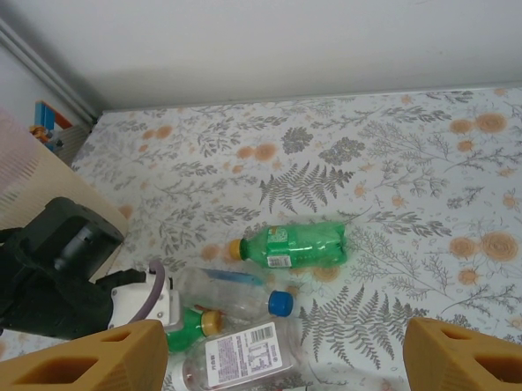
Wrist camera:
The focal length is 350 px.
**To reach the white-labelled bottle at (238, 357), does the gripper need to move down or up in the image?**
down

**Measured directly from the gripper's fingertips, is the blue cap at (280, 304) more than 80 centimetres away? (Y/N)**
N

**in the photo, which way should the gripper shift sideways to get out of the way of the white-labelled bottle at (238, 357)?**
right

